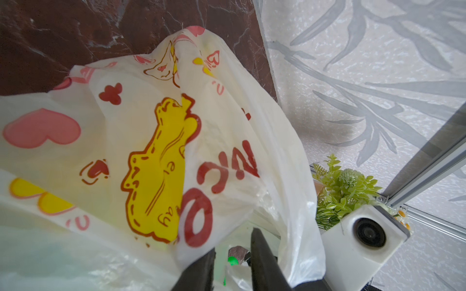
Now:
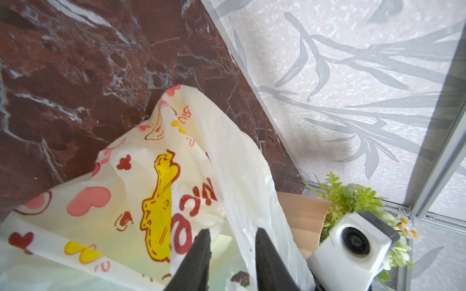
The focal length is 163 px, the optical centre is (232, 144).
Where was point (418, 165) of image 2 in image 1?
[414, 160]
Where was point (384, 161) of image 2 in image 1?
[382, 150]
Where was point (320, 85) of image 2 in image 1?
[346, 51]
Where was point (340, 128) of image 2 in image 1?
[349, 108]
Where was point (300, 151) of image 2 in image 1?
[296, 129]
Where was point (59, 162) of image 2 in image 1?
out of view
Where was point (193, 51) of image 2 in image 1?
out of view
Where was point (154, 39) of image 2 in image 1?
out of view
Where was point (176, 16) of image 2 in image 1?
out of view
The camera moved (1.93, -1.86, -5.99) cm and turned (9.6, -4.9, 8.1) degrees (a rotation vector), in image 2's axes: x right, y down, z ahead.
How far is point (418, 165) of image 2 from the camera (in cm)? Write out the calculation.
Match in image 1: (414, 160)
Lens distortion: small
Corrected for the turn = (414, 160) rotated by (-9.6, 4.9, -8.1) degrees = (455, 161)
Disparity in x = 455 - 418 = 37 px
Pixels from centre = 455 - 232 = 223 px
Depth = (focal length * move right - pixels from centre * move ahead) / disparity = (163 * 1.93 - 223 * (-5.99)) / 37 = (314.59 - (-1335.77)) / 37 = 1650.36 / 37 = 44.6 cm
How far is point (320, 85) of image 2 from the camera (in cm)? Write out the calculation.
Match in image 1: (346, 51)
Lens distortion: small, but non-square pixels can throw off triangulation
Depth by eye ≈ 39.3 cm
